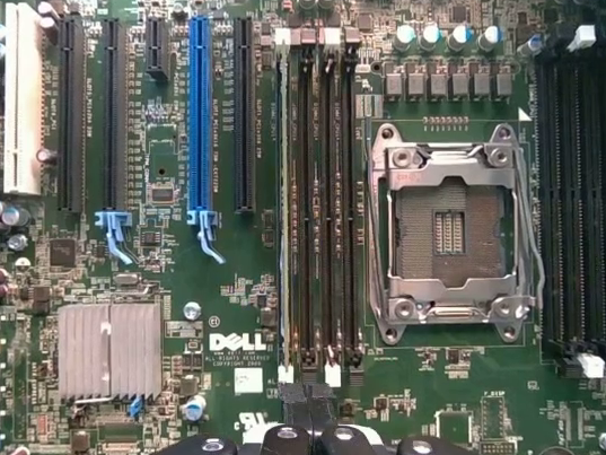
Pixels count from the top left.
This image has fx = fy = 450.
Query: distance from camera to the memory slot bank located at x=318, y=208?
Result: About 8.2 in from the camera.
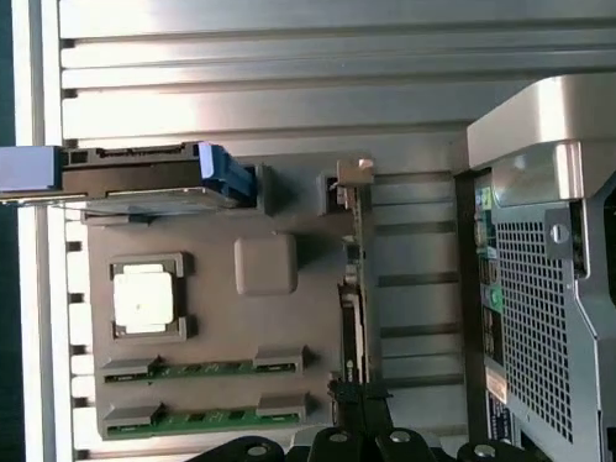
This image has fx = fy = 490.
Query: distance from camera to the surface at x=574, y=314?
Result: About 8.9 in from the camera.
